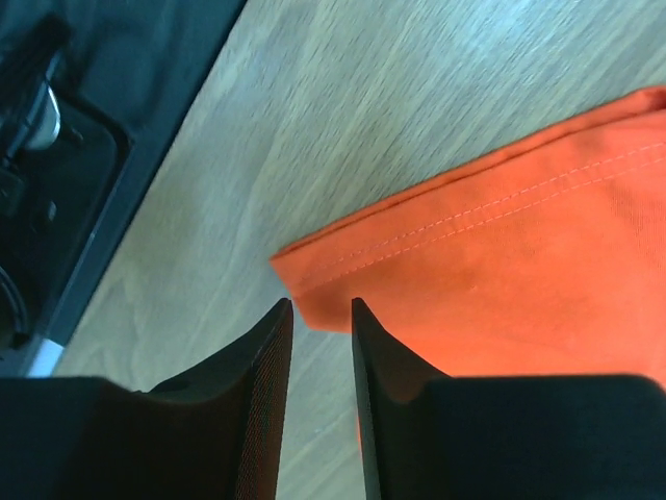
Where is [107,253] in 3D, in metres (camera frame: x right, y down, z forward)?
(-0.095, 0.000, 0.170)

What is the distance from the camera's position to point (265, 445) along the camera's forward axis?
0.311ft

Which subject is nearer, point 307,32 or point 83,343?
point 307,32

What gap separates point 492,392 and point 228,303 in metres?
0.155

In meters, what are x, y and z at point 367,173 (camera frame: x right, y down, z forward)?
(0.012, -0.029, 0.150)

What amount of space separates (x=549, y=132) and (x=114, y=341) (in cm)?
20.0

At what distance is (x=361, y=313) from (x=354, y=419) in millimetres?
99

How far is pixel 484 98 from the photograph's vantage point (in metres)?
0.137

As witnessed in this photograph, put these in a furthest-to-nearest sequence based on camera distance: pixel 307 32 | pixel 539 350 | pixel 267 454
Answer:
1. pixel 539 350
2. pixel 307 32
3. pixel 267 454

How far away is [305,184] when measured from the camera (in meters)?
0.153

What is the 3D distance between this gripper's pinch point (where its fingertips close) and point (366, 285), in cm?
2.6

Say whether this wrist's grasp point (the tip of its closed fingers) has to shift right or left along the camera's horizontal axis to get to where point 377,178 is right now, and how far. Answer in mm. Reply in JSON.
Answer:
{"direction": "right", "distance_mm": 21}

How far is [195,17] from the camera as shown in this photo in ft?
0.429

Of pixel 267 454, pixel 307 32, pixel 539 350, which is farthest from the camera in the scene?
pixel 539 350

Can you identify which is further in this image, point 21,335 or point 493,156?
point 21,335

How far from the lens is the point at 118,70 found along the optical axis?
0.138 m

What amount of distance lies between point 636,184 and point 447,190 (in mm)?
67

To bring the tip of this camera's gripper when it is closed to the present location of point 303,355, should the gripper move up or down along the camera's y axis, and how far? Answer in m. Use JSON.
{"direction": "down", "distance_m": 0.027}

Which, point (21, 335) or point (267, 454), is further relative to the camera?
point (21, 335)

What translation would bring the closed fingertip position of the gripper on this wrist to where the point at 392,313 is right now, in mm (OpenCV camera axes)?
(29, 6, 23)

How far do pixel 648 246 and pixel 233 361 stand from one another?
0.160 meters

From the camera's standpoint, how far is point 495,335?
178 millimetres

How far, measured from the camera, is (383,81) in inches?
5.38

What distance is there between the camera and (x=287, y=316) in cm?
13.1

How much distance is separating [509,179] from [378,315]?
2.88 inches

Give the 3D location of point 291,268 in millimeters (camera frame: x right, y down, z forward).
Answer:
(-17, 6, 164)

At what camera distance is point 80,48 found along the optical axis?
0.136 meters
